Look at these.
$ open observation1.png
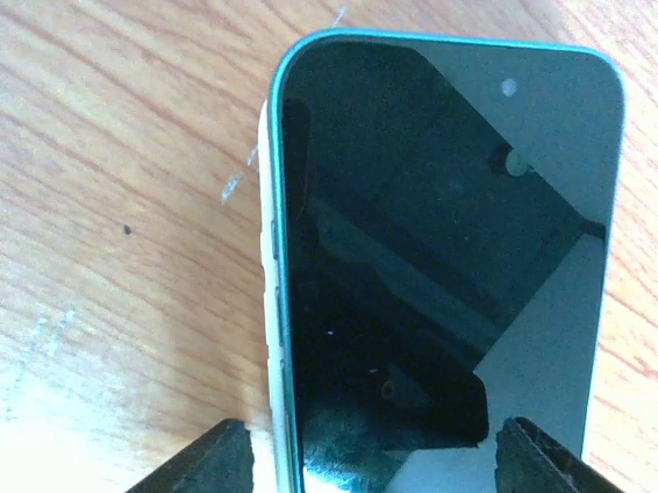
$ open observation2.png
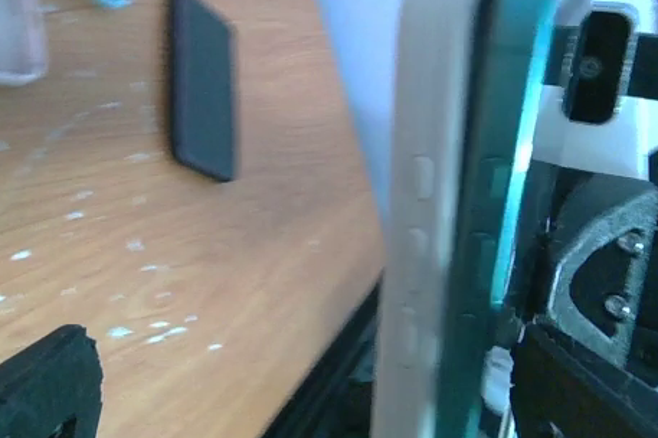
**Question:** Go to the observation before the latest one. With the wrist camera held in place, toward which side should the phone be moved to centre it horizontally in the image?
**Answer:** left

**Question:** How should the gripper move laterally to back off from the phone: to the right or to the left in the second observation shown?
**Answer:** right

